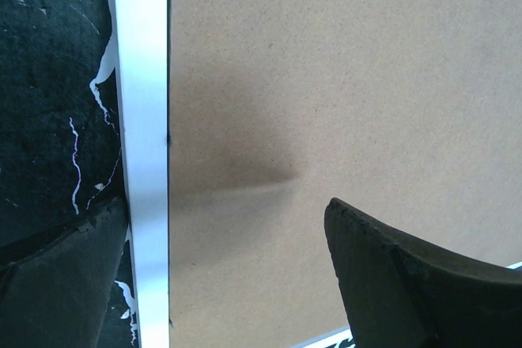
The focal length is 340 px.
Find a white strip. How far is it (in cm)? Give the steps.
Location: (146, 175)
Edges: (123, 158), (166, 158)
Size in the image = 166 − 123 = 43 px
Physical size ≈ 1.6 cm
Distance = focal length × physical size / size in the image = 340 × 1.6 / 43 = 12.7 cm
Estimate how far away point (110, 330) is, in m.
0.182
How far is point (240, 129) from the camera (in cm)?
14.3
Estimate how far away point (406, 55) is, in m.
0.159
